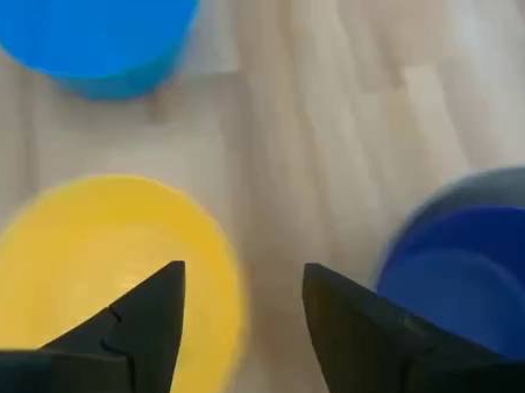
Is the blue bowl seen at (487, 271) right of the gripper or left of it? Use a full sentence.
For alignment with the blue bowl seen at (487, 271), the direction of travel is right.

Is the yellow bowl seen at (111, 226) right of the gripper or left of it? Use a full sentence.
For alignment with the yellow bowl seen at (111, 226), the direction of travel is left.

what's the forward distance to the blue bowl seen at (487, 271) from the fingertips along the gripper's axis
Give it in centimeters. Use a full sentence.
The approach depth from the fingertips to the blue bowl seen at (487, 271) is about 7.9 cm.

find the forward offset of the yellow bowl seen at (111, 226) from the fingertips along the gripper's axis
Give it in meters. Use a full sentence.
Moving straight along its axis, the tool tip reaches the level of the yellow bowl seen at (111, 226) after 0.090 m.

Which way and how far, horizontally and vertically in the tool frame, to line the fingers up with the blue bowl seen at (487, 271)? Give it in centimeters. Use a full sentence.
In the gripper's own frame, pointing the fingers straight at the blue bowl seen at (487, 271) calls for a shift of 13.3 cm to the right and 4.3 cm down.

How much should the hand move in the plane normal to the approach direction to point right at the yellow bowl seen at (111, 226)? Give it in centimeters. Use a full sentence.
In the gripper's own frame, pointing the fingers straight at the yellow bowl seen at (111, 226) calls for a shift of 6.6 cm to the left and 2.2 cm down.

